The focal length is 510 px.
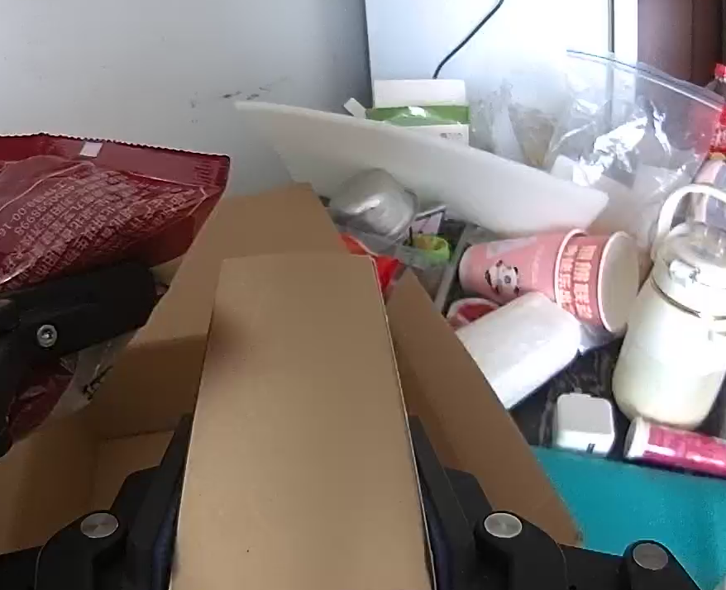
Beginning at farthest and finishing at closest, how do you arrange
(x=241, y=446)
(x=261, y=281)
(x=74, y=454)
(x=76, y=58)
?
(x=76, y=58)
(x=74, y=454)
(x=261, y=281)
(x=241, y=446)

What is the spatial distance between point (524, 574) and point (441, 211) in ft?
1.654

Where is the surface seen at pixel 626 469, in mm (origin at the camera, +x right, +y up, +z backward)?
(198, -127, -325)

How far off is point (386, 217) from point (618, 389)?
0.909ft

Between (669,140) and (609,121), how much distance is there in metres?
0.068

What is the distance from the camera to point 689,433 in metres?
0.329

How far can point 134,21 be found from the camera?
48.5 centimetres

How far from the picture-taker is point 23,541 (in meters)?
0.197

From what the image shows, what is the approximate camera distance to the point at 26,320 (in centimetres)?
8.7

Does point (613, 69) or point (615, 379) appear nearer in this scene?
point (615, 379)

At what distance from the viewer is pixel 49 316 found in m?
0.091

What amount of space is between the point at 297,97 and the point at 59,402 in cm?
83.0

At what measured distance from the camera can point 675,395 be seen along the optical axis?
33.3cm

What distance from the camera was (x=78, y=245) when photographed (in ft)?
0.333

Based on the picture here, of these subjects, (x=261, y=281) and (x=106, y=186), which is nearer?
(x=106, y=186)

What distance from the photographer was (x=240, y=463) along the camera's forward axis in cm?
9.1

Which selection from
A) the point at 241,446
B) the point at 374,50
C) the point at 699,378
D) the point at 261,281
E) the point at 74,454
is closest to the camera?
the point at 241,446

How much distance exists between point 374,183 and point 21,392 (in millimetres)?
453

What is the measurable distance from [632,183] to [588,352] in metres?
0.185

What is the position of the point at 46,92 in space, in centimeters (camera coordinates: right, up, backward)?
(-30.8, 20.5, -40.5)

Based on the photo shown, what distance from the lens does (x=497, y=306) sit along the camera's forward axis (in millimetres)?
496

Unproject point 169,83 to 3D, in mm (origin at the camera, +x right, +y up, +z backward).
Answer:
(-236, 267, -564)

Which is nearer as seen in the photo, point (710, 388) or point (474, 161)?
point (710, 388)
